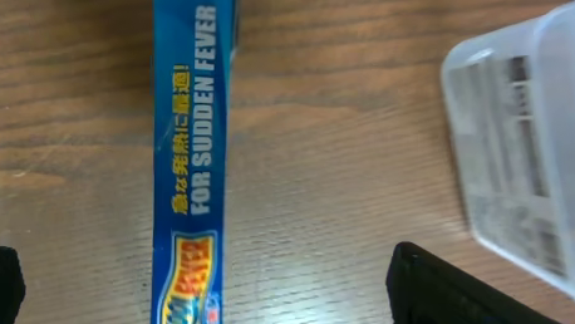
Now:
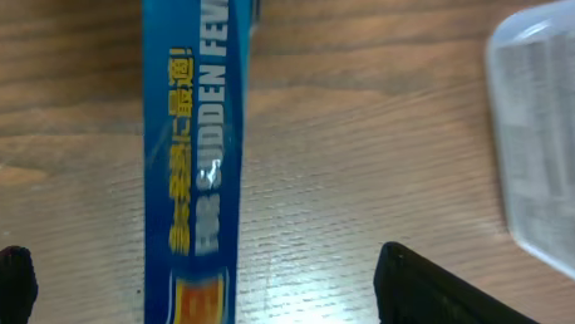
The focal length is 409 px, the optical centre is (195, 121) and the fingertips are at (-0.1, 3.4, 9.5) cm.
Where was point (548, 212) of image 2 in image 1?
[495, 208]
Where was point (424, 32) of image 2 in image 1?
[389, 57]
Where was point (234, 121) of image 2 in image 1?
[220, 117]
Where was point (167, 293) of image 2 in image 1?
[170, 249]
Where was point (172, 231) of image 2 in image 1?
[174, 197]
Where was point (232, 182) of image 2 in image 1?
[219, 162]
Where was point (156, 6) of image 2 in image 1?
[163, 33]
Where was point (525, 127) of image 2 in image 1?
[472, 136]
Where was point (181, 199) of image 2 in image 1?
[181, 174]
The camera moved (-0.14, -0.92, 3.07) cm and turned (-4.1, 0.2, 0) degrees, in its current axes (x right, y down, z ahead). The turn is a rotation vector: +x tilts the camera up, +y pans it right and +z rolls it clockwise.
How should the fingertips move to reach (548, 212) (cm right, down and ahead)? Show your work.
Match in image 1: (495, 208)
Lens distortion: small
Without the rotation = (495, 208) rotated by (4.1, -0.2, 0) degrees = (489, 178)
Parallax in x = 489 - 548 = -59 px
Pixels from centre = 489 - 195 = 294 px
Depth = (focal length * move right - pixels from centre * move ahead) / parallax = (409 * (-0.14) - 294 * 3.07) / (-59) = (-57.26 - 902.58) / (-59) = -959.84 / (-59) = 16.3 cm
Right of the camera ~ 14.3 cm
Down from the camera ~ 3.7 cm
Offset = (right, down, depth) - fingertips = (14.3, 3.7, 16.3) - (-0.1, 3.4, 9.5) = (14.4, 0.3, 6.8) cm
Between the fingers? no
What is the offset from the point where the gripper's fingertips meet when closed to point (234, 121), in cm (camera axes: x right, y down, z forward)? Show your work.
Match in image 1: (220, 117)
Lens distortion: small
Without the rotation = (220, 117) rotated by (4.1, -0.2, 0) degrees = (219, 88)
Parallax in y = 88 - 121 = -33 px
Pixels from centre = 88 - 121 = -33 px
Depth = (focal length * move down - pixels from centre * move ahead) / parallax = (409 * (-0.92) - (-33) * 3.07) / (-33) = (-376.28 - (-101.31)) / (-33) = -274.97 / (-33) = 8.3 cm
Right of the camera = (x - centre x) * depth / focal length = (234 - 195) * 8.3 / 409 = 0.8 cm
Down from the camera = (y - centre y) * depth / focal length = (121 - 121) * 8.3 / 409 = 0.0 cm
Offset = (right, down, depth) - fingertips = (0.8, 0.0, 8.3) - (-0.1, 3.4, 9.5) = (0.9, -3.4, -1.2) cm
Between the fingers? no
